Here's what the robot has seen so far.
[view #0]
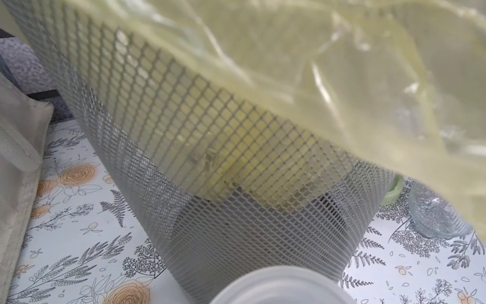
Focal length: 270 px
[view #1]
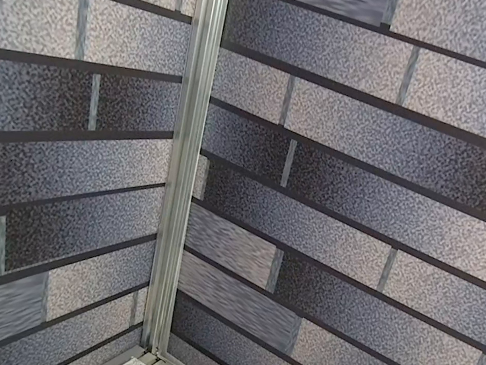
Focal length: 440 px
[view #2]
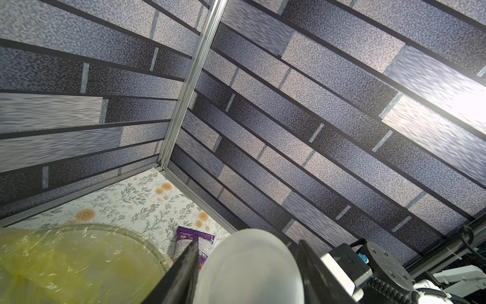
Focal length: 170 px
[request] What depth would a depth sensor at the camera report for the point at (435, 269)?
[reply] The point at (435, 269) has a depth from the camera of 0.514 m.
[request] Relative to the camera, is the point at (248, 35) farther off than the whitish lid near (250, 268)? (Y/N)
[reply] Y
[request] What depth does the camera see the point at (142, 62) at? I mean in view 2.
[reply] The estimated depth of the point at (142, 62) from the camera is 0.504 m.
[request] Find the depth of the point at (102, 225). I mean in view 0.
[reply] The point at (102, 225) has a depth from the camera of 0.329 m.
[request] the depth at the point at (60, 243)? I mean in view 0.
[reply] Relative to the camera, the point at (60, 243) sits at a depth of 0.316 m.
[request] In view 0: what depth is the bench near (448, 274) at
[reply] Looking through the camera, the bench near (448, 274) is about 0.246 m away.
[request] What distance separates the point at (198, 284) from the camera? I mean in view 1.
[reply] In camera coordinates, the point at (198, 284) has a depth of 0.849 m.
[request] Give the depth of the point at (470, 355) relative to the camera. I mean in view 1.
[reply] By my estimate, the point at (470, 355) is 0.574 m from the camera.
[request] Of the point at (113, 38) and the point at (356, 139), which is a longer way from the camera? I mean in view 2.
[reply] Of the point at (113, 38) and the point at (356, 139), the more remote from the camera is the point at (356, 139).
